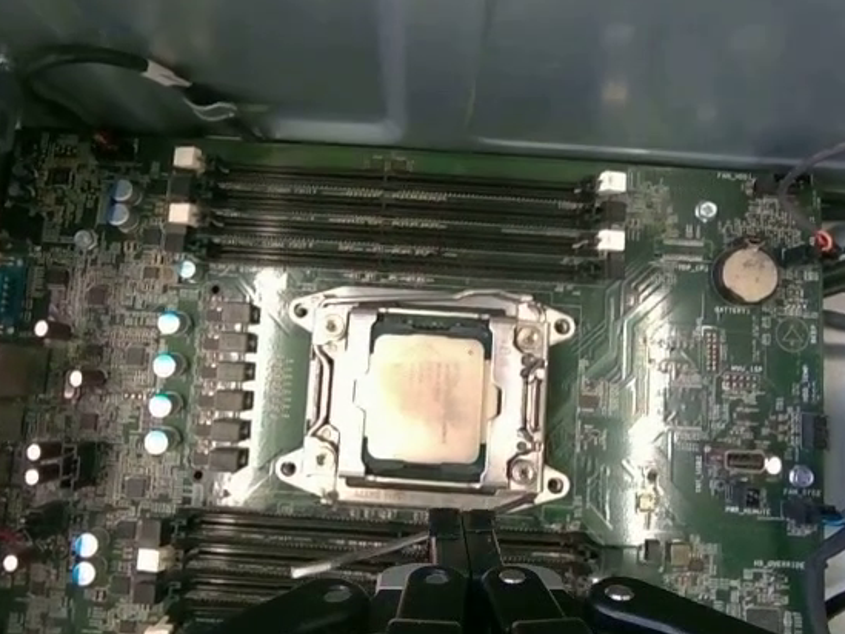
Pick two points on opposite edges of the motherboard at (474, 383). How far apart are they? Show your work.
Physical size ≈ 28.9 cm
Edges: (19, 399), (822, 371)
Size in pixels = sqrt((822 - 19)^2 + (399 - 371)^2) = 803 px
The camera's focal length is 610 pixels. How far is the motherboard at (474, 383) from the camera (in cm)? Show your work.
Distance from the camera = focal length * physical size / size in pixels = 610 * 28.9 / 803 = 22.0 cm
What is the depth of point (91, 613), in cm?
20.9
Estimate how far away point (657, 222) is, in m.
0.225
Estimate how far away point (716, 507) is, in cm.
21.4
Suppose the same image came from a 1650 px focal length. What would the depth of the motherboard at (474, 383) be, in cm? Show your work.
Distance from the camera = focal length * physical size / size in pixels = 1650 * 28.9 / 803 = 59.4 cm
